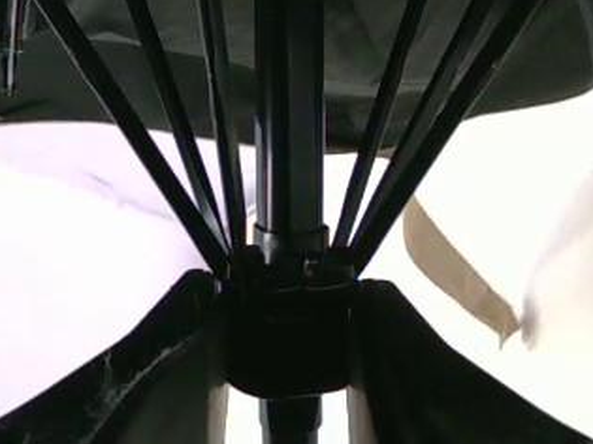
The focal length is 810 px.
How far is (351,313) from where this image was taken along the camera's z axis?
12.7cm

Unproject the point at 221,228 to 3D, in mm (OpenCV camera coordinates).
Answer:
(-11, 1, 123)

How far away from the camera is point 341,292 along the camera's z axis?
4.92 inches

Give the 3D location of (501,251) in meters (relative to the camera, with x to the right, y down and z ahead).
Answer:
(0.141, 0.020, 0.555)

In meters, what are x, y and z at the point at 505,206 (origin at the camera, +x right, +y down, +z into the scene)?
(0.145, -0.011, 0.563)

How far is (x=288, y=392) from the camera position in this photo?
0.413ft

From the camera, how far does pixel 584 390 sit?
0.463 metres

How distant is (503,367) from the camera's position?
52.1 centimetres

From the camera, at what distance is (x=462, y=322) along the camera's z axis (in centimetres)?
56.7

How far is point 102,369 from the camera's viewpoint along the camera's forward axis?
0.101m

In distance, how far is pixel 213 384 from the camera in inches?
5.07

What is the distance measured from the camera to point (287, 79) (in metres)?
0.115
